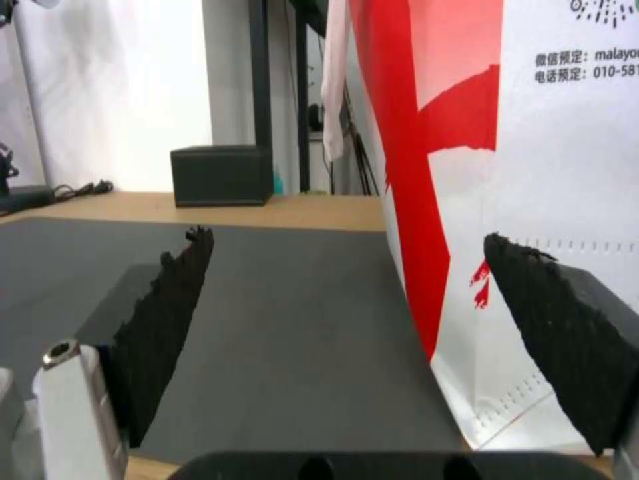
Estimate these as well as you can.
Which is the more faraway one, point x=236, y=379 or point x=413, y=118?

point x=236, y=379

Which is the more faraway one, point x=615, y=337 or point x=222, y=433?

point x=222, y=433

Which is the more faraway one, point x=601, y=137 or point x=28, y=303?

point x=28, y=303

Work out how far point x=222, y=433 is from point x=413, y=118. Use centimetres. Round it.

21

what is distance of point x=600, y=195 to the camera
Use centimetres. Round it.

17

